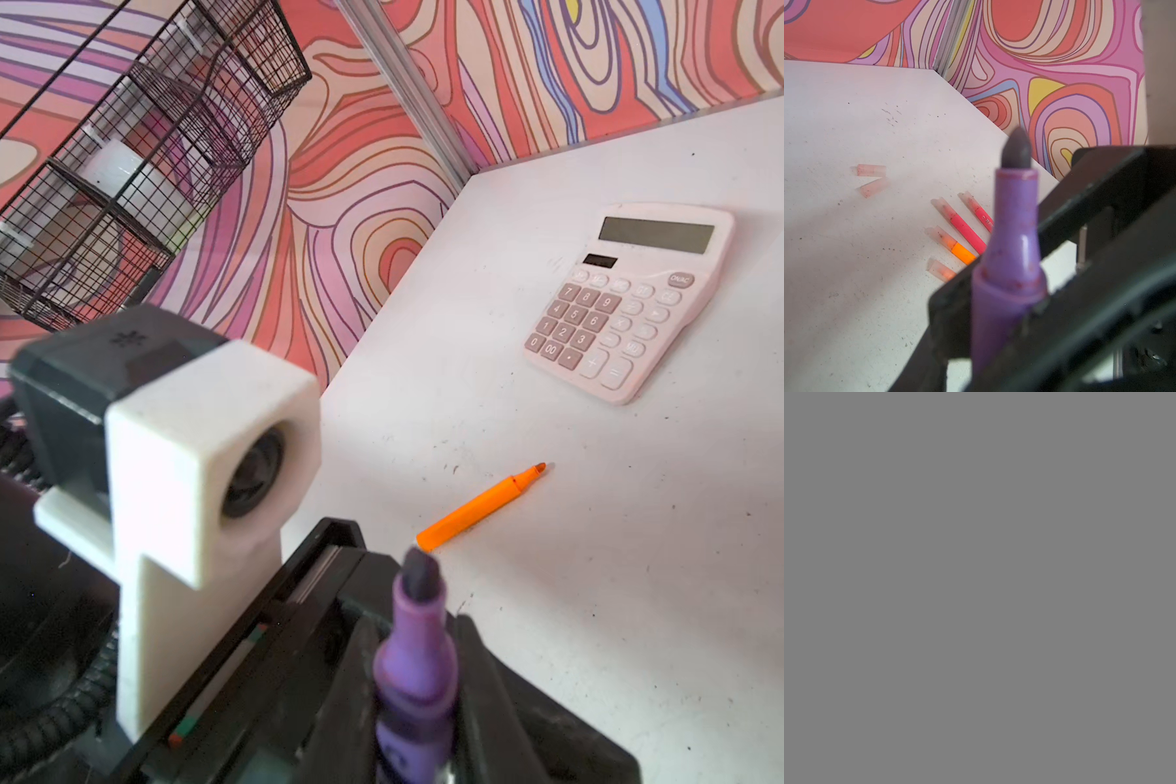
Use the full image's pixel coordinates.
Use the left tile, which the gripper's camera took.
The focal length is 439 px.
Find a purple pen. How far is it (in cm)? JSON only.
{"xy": [413, 637], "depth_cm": 6.5}
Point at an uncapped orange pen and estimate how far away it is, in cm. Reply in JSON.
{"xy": [478, 509], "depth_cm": 34.2}
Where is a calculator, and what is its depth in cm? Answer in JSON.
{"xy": [632, 299], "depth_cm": 33.8}
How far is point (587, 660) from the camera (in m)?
0.250
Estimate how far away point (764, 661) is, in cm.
20.5
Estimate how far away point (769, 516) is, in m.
0.232
